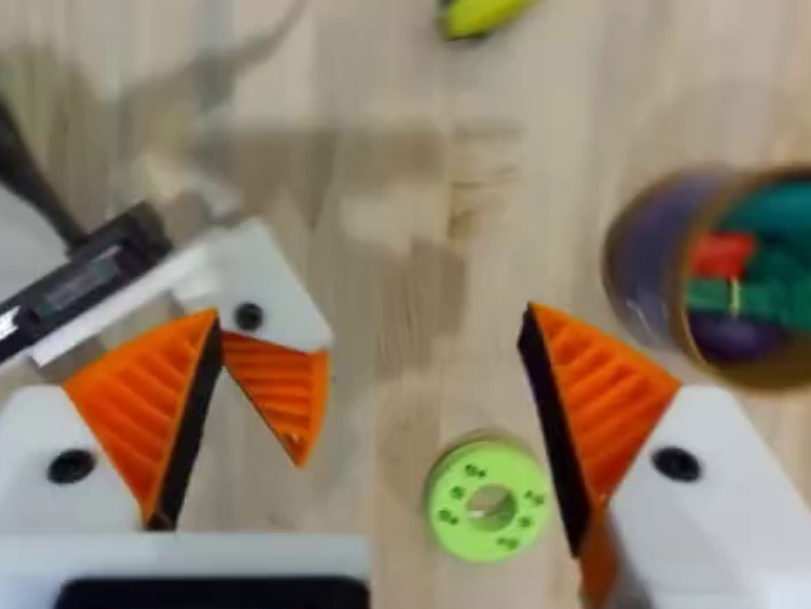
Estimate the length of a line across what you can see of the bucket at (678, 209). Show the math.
True size: about 13.1 cm
Opposite edges: (752, 169), (752, 389)
Size in the image = 389 - 169 = 220 px
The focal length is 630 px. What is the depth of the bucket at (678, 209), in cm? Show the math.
Depth = focal length * true size / size in the image = 630 * 13.1 / 220 = 37.5 cm
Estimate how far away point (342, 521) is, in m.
0.455
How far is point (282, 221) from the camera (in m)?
0.398
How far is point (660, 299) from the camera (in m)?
0.367
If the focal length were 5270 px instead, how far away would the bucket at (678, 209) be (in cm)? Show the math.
Depth = focal length * true size / size in the image = 5270 * 13.1 / 220 = 313.8 cm
